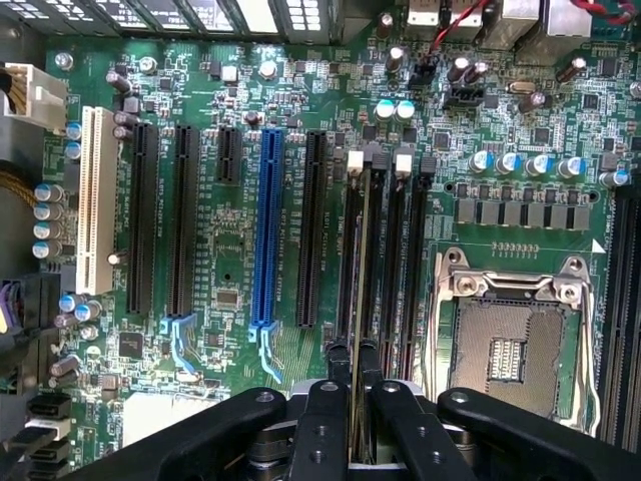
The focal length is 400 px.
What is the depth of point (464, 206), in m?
0.181
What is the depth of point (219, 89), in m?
0.189
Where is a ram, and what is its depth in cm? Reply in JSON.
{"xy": [355, 301], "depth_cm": 18.7}
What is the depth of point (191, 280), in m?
0.192
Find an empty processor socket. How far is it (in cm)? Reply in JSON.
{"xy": [511, 347], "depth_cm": 18.5}
